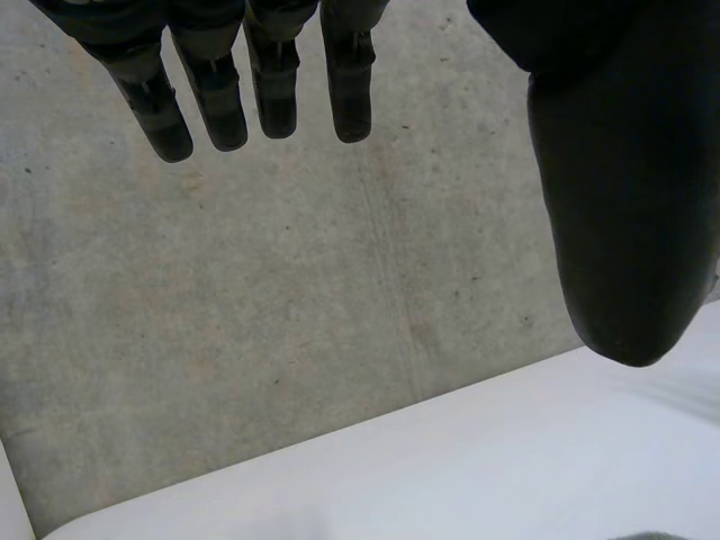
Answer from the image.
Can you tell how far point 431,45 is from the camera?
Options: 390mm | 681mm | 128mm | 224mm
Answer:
681mm
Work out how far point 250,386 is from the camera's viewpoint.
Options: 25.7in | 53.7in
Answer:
25.7in
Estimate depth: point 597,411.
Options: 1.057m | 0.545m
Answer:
0.545m
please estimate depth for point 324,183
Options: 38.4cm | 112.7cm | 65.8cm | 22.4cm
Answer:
65.8cm
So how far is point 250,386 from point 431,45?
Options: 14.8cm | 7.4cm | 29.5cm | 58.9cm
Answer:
58.9cm
